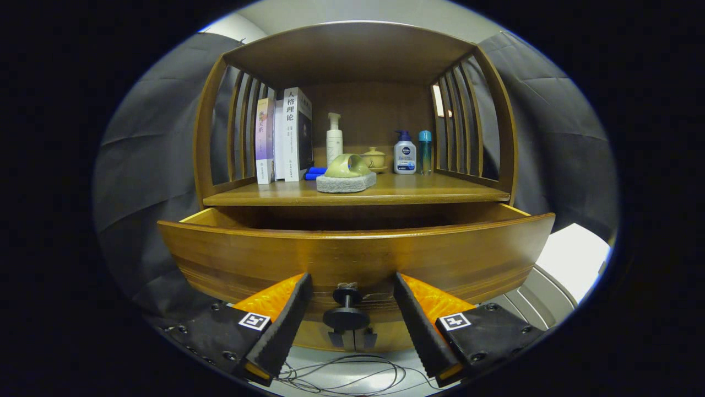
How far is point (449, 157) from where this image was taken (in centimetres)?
44.3

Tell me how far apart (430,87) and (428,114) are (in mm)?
122

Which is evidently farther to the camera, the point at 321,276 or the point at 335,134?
the point at 335,134

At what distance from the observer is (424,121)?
0.507 m

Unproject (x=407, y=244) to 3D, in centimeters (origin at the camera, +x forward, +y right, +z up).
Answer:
(13.1, 3.9, -3.4)

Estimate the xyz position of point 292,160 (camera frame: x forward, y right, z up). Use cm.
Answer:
(38.3, -14.4, 11.8)

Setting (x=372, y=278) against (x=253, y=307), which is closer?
(x=253, y=307)

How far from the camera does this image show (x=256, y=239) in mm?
129

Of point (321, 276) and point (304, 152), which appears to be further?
point (304, 152)

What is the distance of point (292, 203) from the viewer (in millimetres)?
237

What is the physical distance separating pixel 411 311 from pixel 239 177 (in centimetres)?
43.6

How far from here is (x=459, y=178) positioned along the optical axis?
0.394 m

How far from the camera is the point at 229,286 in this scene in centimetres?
14.3

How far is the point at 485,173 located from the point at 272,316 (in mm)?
422

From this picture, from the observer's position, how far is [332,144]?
1.470 feet

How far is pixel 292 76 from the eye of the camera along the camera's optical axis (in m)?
0.385

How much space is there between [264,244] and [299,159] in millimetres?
323
